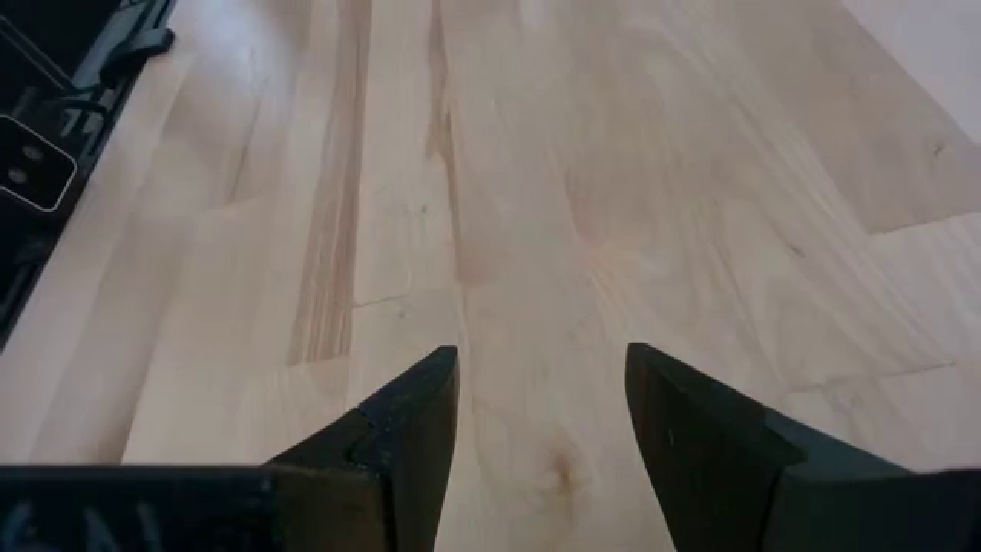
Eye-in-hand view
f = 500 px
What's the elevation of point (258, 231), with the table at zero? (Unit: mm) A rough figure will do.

0 mm

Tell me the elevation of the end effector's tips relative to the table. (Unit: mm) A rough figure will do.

52 mm

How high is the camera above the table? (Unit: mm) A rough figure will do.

154 mm

